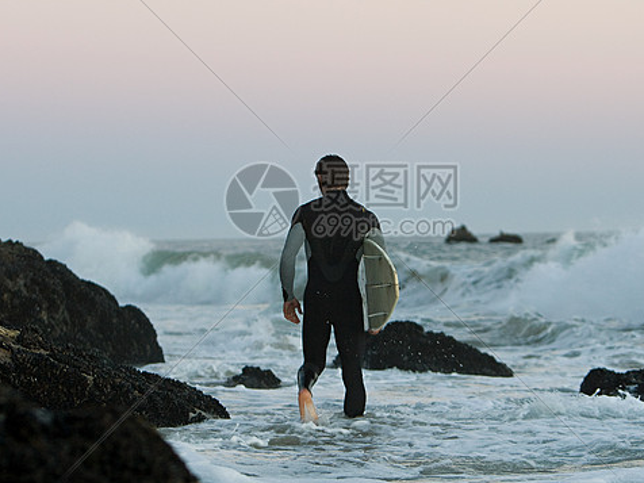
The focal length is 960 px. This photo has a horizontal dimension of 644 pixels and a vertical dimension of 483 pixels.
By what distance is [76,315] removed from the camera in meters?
11.2

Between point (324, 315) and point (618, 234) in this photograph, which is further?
point (618, 234)

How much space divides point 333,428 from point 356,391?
0.65 meters

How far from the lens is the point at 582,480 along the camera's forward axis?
596 centimetres

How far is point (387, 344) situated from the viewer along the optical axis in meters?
12.6

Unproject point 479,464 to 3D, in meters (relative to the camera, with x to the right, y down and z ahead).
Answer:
(1.07, 1.52, 6.56)

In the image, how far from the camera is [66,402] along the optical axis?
22.7 ft

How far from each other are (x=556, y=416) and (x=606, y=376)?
5.15 ft

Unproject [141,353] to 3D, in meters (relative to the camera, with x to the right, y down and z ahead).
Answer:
(-2.22, 1.38, 11.90)

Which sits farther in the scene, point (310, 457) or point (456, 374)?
point (456, 374)

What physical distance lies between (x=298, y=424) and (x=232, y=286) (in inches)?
1007

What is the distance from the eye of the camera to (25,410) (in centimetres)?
258

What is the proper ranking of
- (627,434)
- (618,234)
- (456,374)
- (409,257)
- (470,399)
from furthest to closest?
(409,257) > (618,234) > (456,374) > (470,399) > (627,434)

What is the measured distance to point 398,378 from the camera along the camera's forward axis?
11.5m

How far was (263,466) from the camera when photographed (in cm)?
635

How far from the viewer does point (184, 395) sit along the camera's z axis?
8.15 metres

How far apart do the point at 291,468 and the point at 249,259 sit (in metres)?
31.8

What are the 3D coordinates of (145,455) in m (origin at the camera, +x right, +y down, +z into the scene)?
(-0.47, 0.57, 2.60)

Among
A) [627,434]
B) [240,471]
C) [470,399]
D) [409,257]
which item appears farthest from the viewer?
[409,257]

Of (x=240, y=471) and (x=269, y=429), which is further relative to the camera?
(x=269, y=429)

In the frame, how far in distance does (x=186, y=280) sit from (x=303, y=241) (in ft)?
86.4

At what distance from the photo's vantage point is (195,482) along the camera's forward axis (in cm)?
272

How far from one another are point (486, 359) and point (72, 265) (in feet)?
91.8
